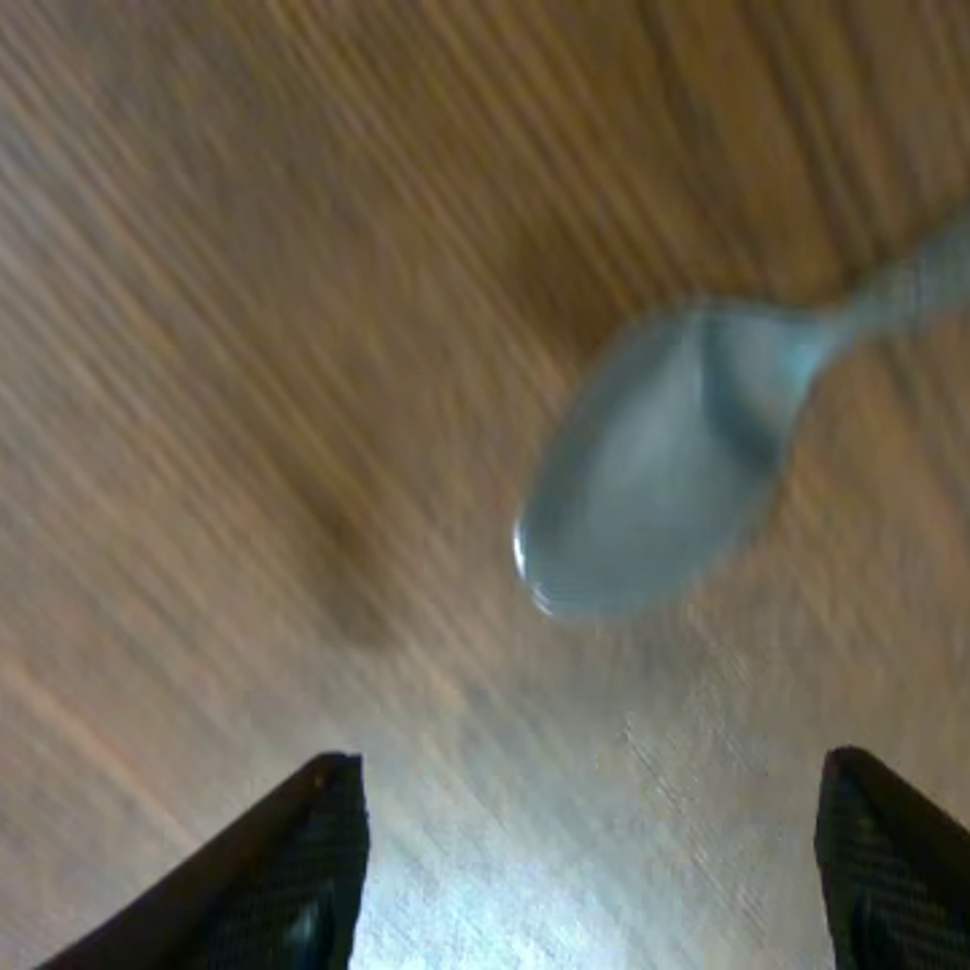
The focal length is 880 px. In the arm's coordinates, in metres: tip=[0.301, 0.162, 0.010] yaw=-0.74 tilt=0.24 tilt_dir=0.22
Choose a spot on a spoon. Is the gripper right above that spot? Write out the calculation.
Spoon: at (664, 459)
Going straight down, the gripper lands at: (570, 702)
Error right in the image ≈ 0.011 m
Error up in the image ≈ 0.033 m
Image right, in the arm's axes = (cos(yaw), sin(yaw)) = (cos(-0.74), sin(-0.74)) = (0.738, -0.674)
Image up, in the arm's axes = (-sin(yaw), cos(yaw)) = (0.674, 0.738)
Move = error right × image right + error up × image up = 0.011 × (0.738, -0.674) + 0.033 × (0.674, 0.738) = (0.030, 0.017) m
New position = tip + move = (0.301, 0.162) + (0.030, 0.017) = (0.331, 0.179) m
Length of the move = √(0.030² + 0.017²) = 0.034 m
Lined up (within 0.02 m)? 0.034 ≥ 0.02, so no
